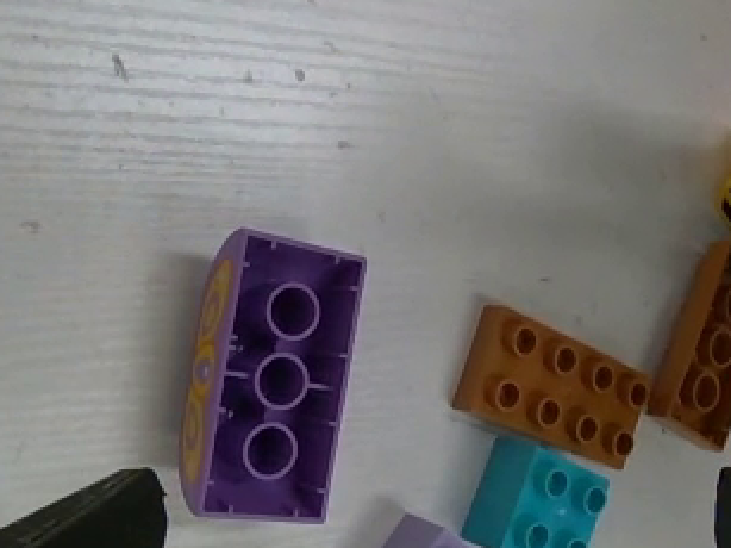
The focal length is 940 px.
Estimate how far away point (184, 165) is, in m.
0.215
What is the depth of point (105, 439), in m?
0.210
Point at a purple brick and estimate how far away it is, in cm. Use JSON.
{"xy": [279, 296], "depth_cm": 21.7}
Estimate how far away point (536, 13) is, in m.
0.269
